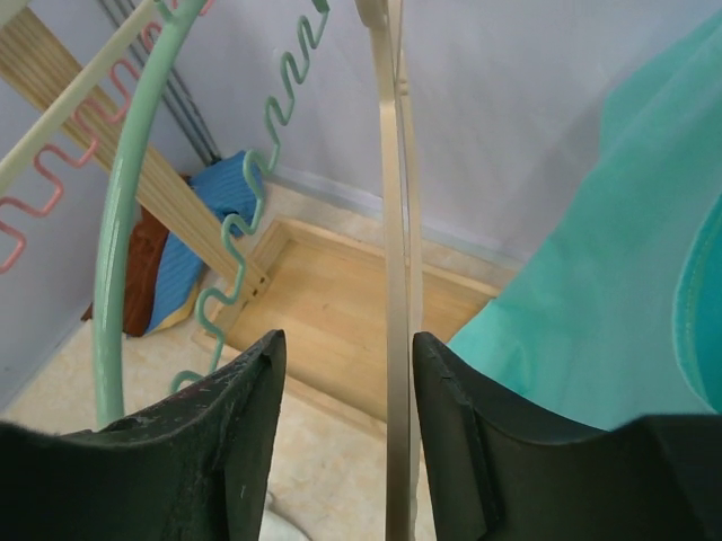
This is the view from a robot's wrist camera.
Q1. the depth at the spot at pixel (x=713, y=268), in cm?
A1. 22 cm.

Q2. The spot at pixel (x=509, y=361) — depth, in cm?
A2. 56 cm.

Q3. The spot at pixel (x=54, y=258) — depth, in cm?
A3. 70 cm.

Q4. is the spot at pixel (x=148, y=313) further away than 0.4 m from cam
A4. Yes.

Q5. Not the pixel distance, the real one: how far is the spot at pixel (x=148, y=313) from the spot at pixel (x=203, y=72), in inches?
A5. 16 in.

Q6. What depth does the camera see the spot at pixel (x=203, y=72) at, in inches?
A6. 28 in.

